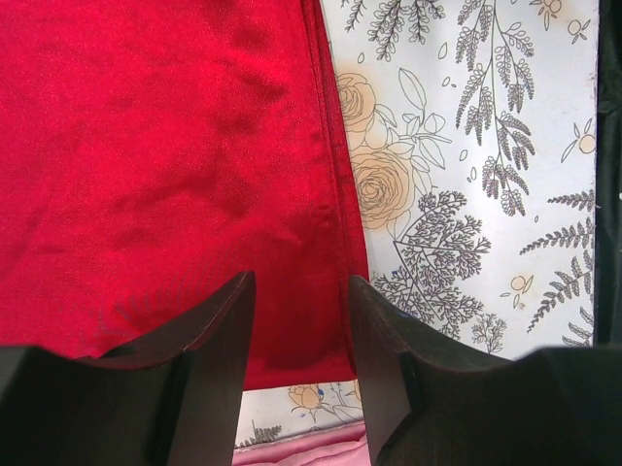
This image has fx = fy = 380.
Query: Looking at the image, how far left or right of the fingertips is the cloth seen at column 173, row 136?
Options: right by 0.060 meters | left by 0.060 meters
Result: left by 0.060 meters
